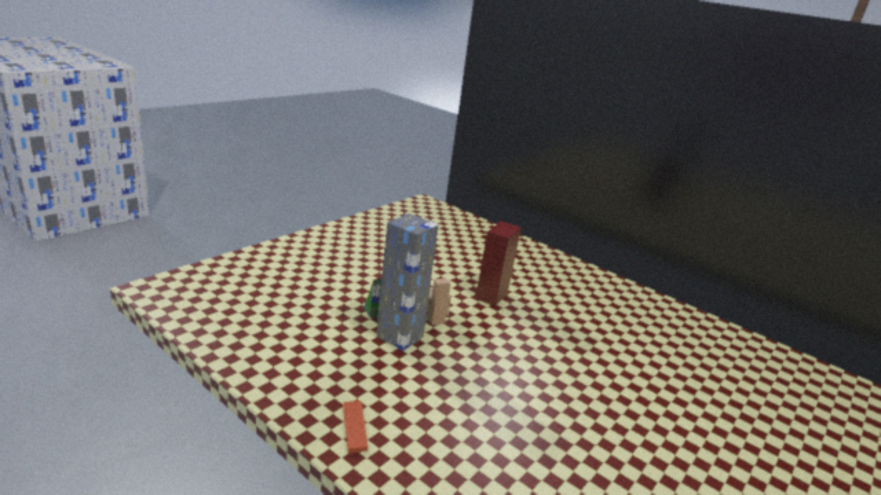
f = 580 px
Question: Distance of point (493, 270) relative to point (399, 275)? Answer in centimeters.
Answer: 19.9 cm

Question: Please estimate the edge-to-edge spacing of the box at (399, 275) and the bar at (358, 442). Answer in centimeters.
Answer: 11.8 cm

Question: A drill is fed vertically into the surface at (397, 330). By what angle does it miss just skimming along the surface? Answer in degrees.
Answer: 0°

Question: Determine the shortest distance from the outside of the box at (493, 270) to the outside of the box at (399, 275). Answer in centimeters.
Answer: 14.2 cm

